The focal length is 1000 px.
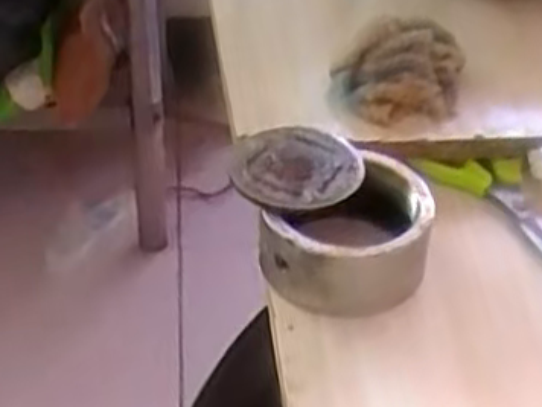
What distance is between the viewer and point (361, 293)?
61.8 cm

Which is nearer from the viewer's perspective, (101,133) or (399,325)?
(399,325)

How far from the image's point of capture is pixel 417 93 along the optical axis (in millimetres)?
689

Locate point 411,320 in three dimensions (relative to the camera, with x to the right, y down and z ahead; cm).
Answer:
(8.5, 7.1, 60.1)

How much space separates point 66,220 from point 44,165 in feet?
0.36

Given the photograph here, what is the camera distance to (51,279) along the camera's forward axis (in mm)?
1709

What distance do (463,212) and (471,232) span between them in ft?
0.06

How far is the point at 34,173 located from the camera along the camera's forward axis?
5.291ft

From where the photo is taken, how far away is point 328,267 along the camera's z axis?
1.988ft

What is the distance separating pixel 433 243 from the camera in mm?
641

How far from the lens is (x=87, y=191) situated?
1.66 m

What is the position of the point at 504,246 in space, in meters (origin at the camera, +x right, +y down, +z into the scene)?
(0.154, 0.028, 0.651)

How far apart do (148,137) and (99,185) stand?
0.12 m

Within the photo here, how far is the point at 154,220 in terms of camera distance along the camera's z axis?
164.7cm

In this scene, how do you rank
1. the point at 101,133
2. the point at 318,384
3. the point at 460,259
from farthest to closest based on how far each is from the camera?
the point at 101,133 > the point at 460,259 > the point at 318,384

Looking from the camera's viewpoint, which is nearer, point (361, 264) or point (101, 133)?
point (361, 264)

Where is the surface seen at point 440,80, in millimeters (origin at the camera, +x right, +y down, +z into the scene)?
(120, -87, 701)

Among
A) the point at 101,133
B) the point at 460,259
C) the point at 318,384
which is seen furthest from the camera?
the point at 101,133

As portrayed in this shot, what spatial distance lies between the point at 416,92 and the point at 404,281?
5.59 inches

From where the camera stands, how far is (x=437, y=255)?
0.64 m

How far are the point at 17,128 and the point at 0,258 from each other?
24.9cm

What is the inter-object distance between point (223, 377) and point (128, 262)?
82.2cm
